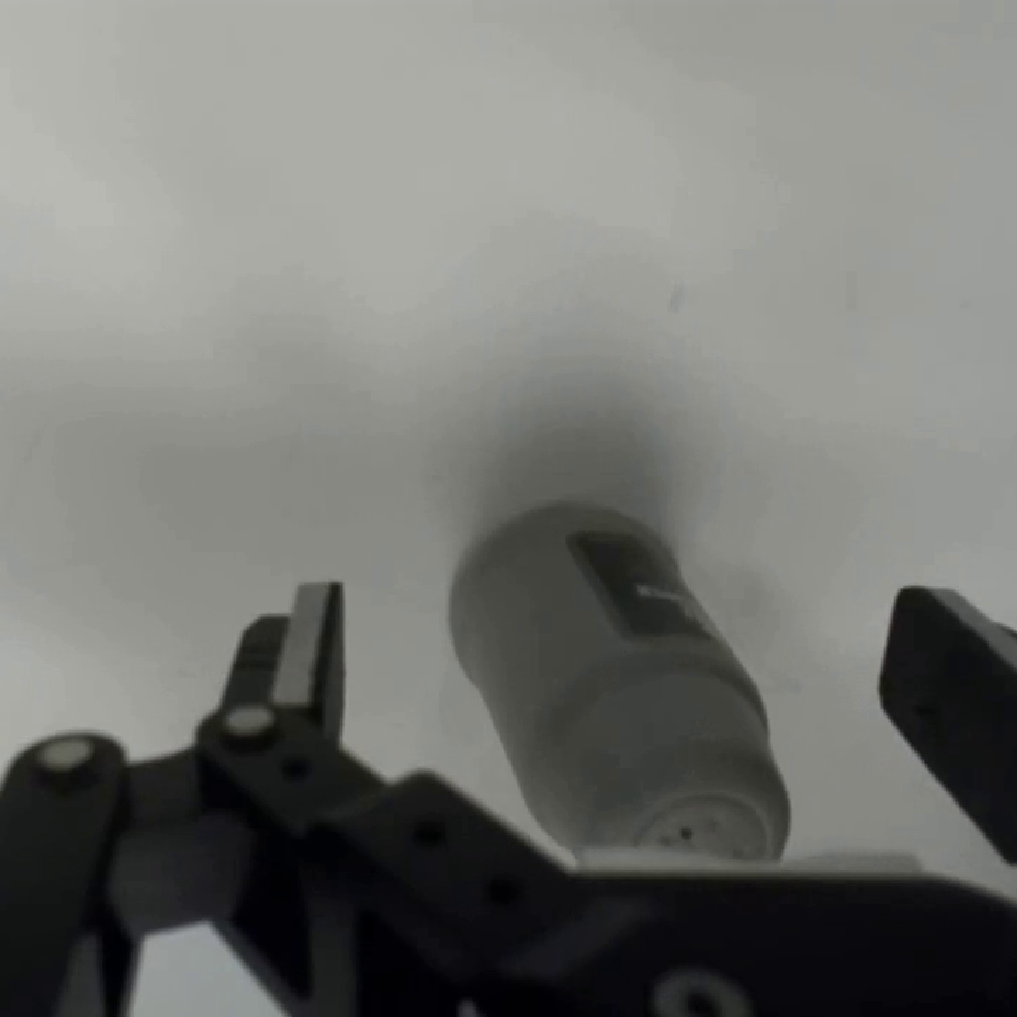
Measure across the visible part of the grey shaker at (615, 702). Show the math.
True span: about 3.5 cm
Endpoints: (506, 755), (729, 648)
Apparent span = sqrt((729 - 506)^2 + (755 - 648)^2) = 247 px
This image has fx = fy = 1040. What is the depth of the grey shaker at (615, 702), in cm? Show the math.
Distance = focal length * true span / apparent span = 1040 * 3.5 / 247 = 14.7 cm
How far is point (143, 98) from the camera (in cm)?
15.1
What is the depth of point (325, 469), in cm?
17.6
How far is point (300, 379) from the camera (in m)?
0.17
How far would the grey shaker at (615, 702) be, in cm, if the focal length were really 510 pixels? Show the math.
Distance = focal length * true span / apparent span = 510 * 3.5 / 247 = 7.2 cm
